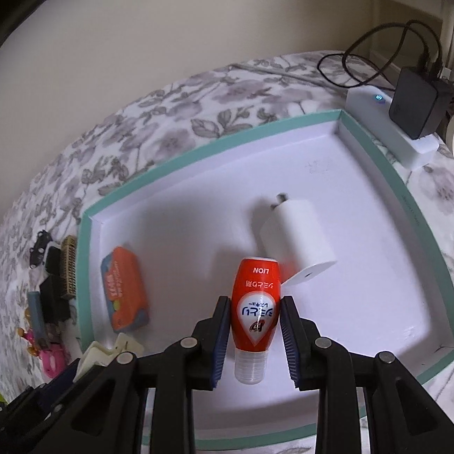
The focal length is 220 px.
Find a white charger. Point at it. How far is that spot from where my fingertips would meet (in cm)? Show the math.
Where the fingertips would meet: pixel (254, 305), depth ≈ 12.9 cm
White charger: pixel (292, 235), depth ≈ 12.3 cm
Forward = object depth - fingertip depth = 12.3 - 12.9 = -0.6 cm
Right of the fingertips ≈ 2.2 cm
Down from the fingertips ≈ -4.3 cm
Distance = sqrt(forward^2 + right^2 + down^2) = sqrt((-0.6)^2 + 2.2^2 + (-4.3)^2) = 4.9 cm
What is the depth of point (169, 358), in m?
0.07
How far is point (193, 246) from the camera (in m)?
0.17
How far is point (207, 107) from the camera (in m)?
0.24
